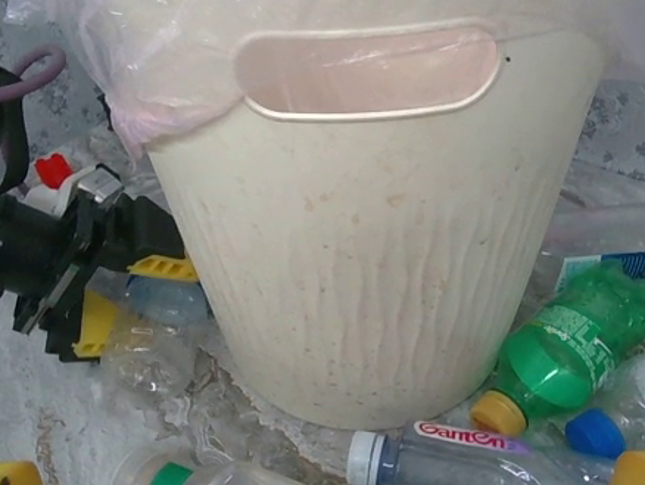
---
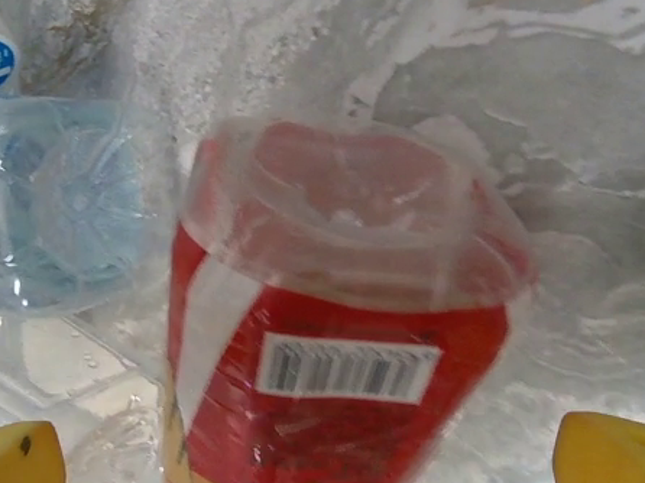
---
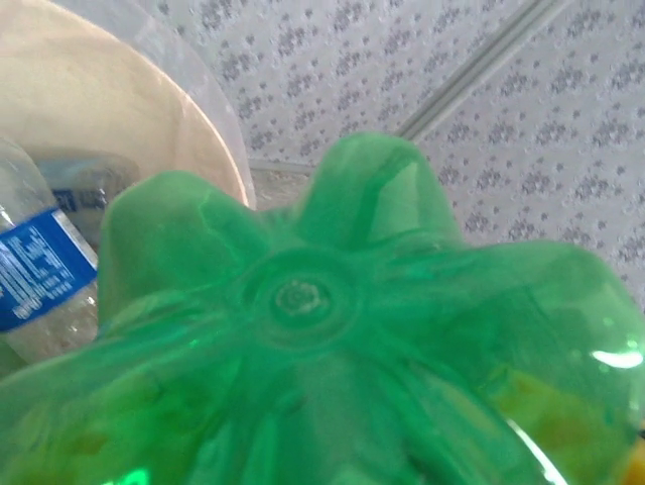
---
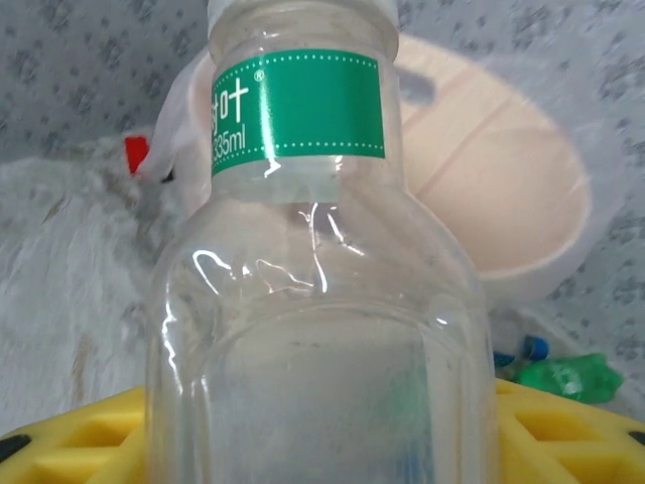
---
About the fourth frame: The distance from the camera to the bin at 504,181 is 331 mm.
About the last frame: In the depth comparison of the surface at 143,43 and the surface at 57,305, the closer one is the surface at 57,305.
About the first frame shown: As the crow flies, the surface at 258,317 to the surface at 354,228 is 98 mm.
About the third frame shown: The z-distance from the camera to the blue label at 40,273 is 183 mm.
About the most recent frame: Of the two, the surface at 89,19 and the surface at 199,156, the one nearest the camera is the surface at 199,156.
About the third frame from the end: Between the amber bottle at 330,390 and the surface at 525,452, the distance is 72 mm.
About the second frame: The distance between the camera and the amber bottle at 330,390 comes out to 88 mm.
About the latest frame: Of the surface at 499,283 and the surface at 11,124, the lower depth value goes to the surface at 499,283.
